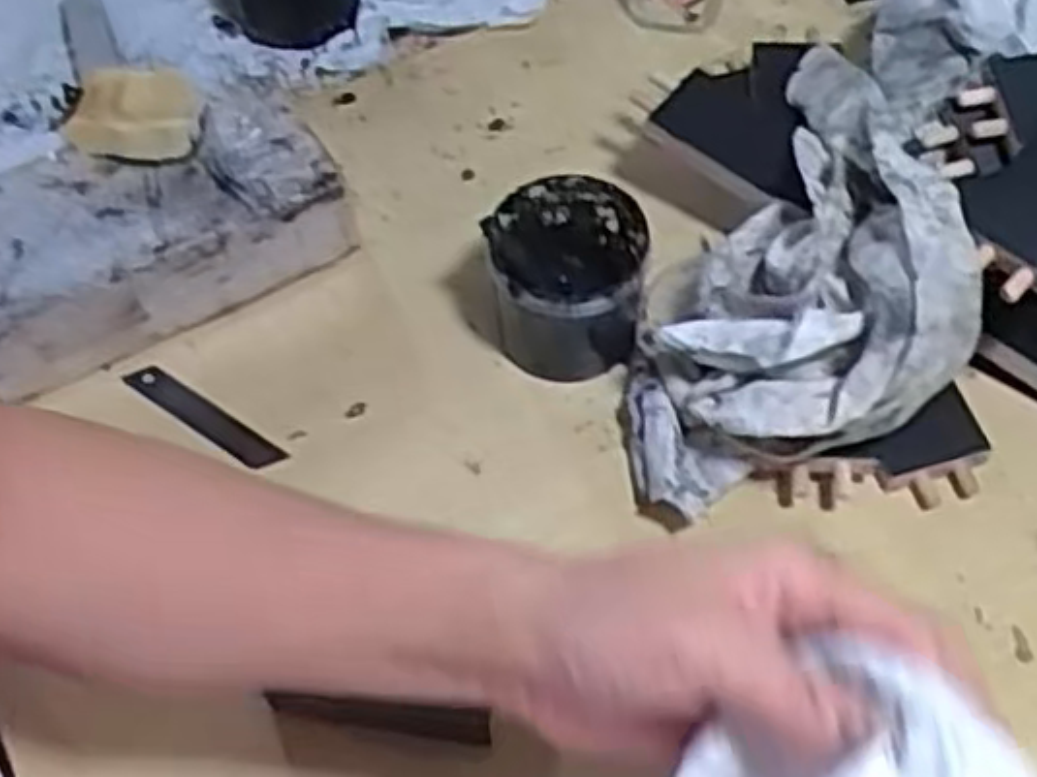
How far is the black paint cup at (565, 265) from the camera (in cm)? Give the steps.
Opposite edges: (564, 174), (564, 382)
Physical size: about 10.6 cm
Size in the image = 382 - 174 = 208 px
Focal length: about 1250 px
Depth = focal length * physical size / size in the image = 1250 * 10.6 / 208 = 63.7 cm
